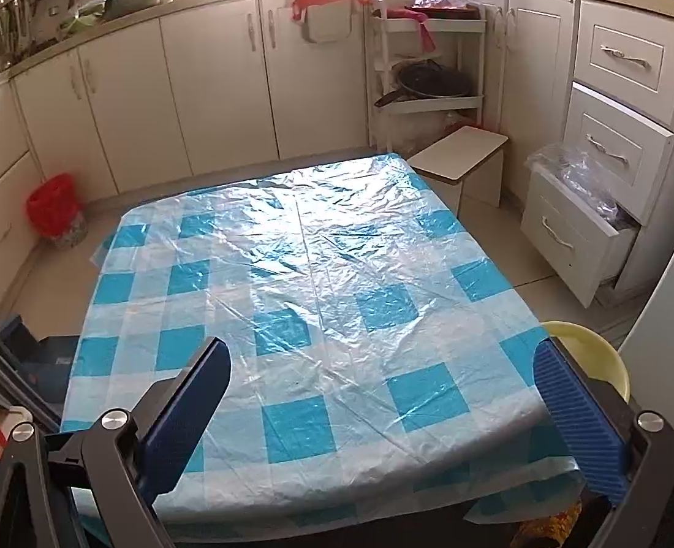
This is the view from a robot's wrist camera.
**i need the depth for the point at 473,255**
41 cm

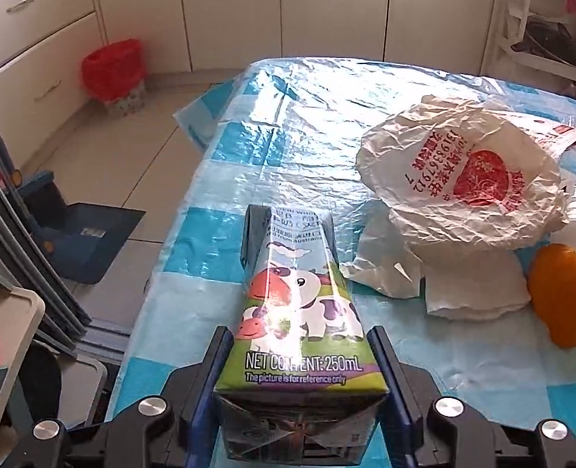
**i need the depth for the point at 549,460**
5 cm

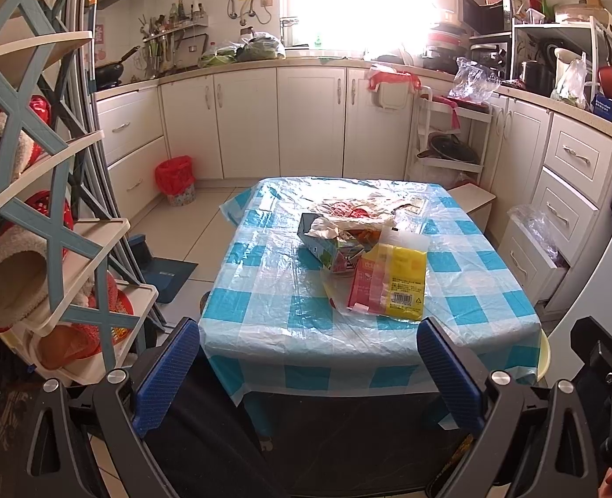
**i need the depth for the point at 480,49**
107 cm

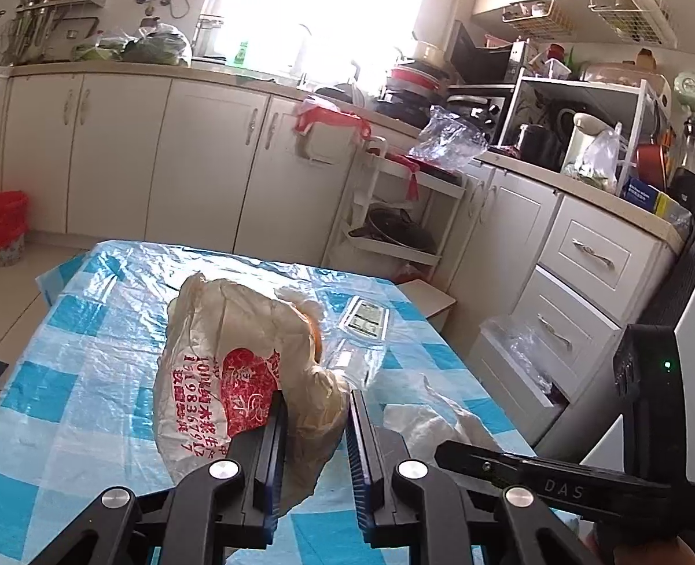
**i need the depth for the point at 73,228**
109 cm

